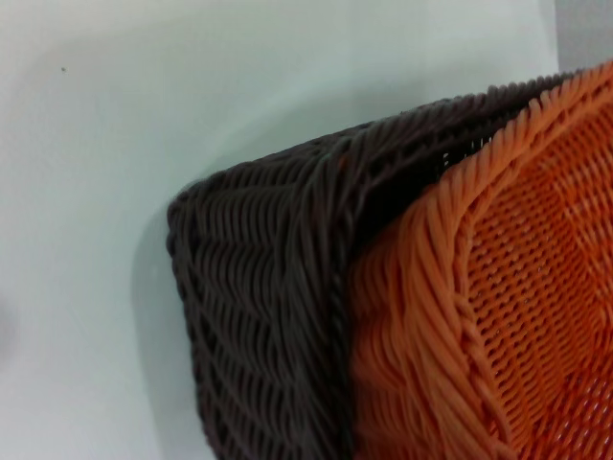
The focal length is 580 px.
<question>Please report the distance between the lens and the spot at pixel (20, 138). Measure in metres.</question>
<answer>0.183 metres</answer>
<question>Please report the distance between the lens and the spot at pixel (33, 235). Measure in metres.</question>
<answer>0.191 metres</answer>
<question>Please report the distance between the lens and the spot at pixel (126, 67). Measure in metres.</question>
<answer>0.207 metres</answer>
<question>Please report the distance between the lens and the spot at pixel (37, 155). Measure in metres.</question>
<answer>0.188 metres</answer>
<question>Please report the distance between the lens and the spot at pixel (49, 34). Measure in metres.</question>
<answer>0.185 metres</answer>
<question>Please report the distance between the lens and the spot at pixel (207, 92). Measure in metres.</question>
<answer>0.235 metres</answer>
